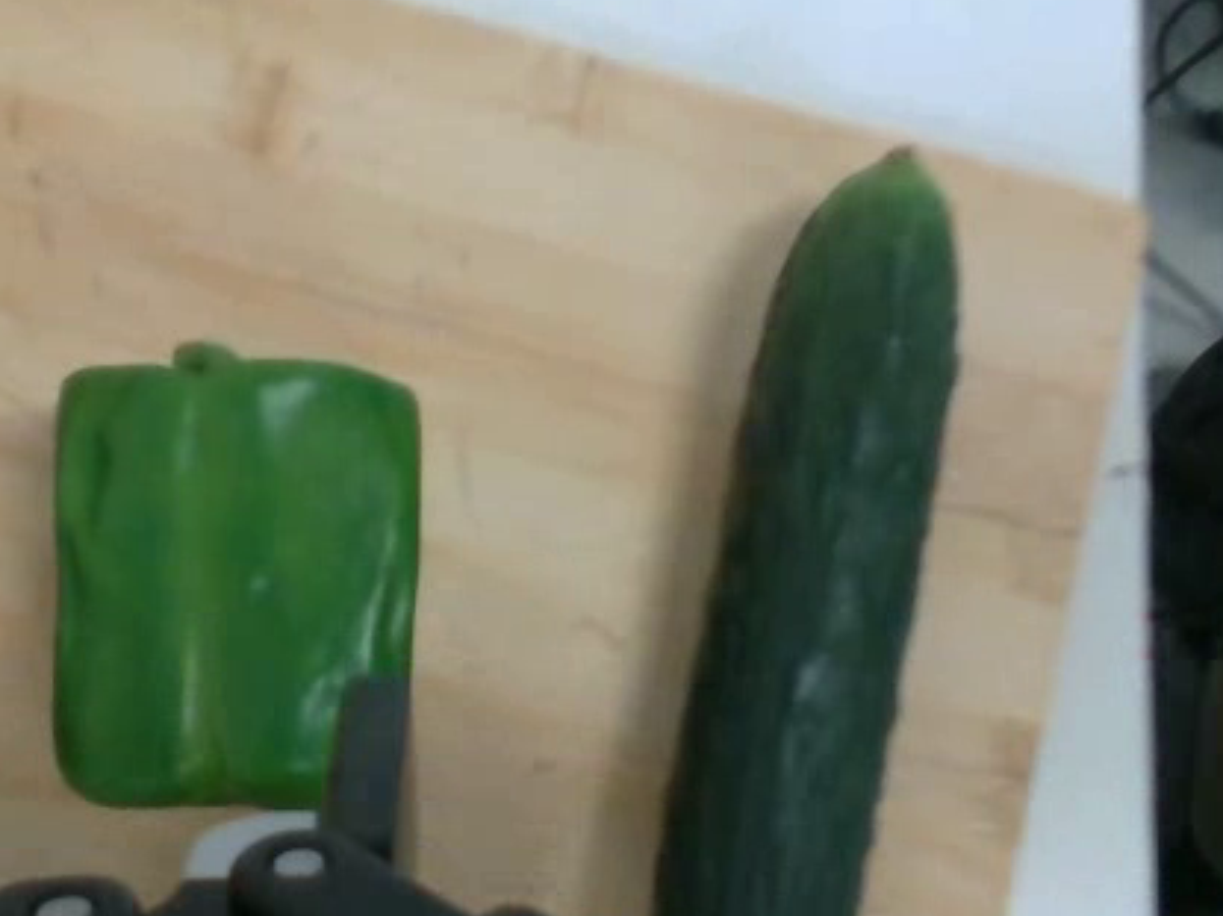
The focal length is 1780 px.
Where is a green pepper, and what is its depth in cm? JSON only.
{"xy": [237, 578], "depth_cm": 29.4}
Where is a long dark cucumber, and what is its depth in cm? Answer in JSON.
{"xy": [820, 578], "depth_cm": 31.9}
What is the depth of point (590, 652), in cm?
35.3
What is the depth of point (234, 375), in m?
0.30
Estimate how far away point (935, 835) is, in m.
0.35
